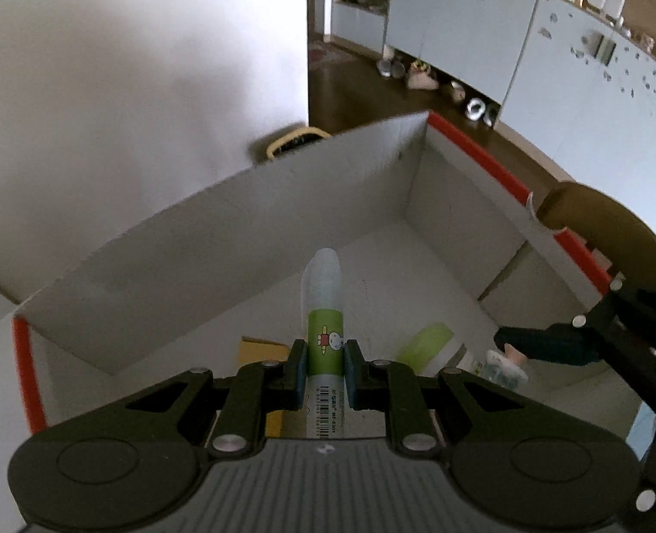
Q1. How far off is the spot at (221, 200) from whoever took this picture in m? Number only.
A1. 0.147

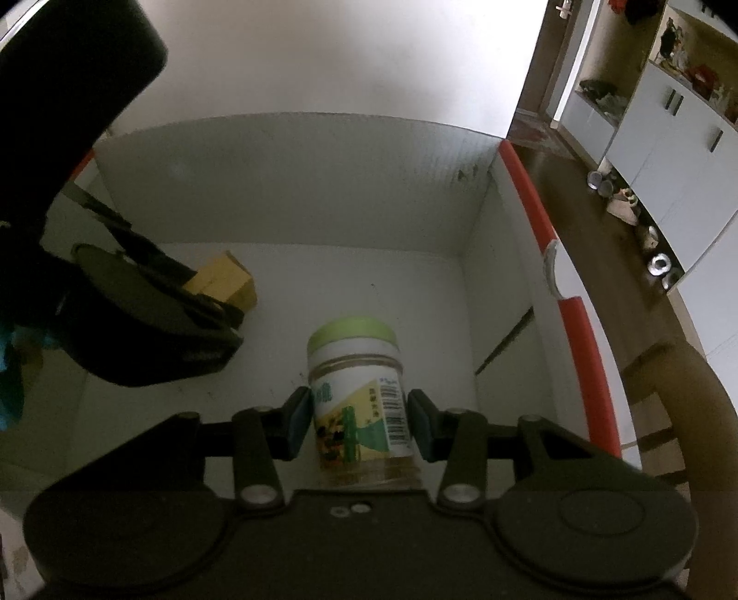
Q2. How far off is the spot at (388, 343) from whoever took this picture in m? Number only.
A2. 0.151

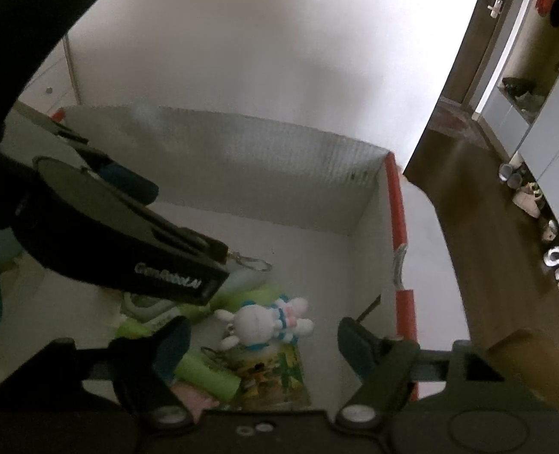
Q3. How far off is the spot at (447, 302) from whoever took this picture in m? Number only.
A3. 0.265

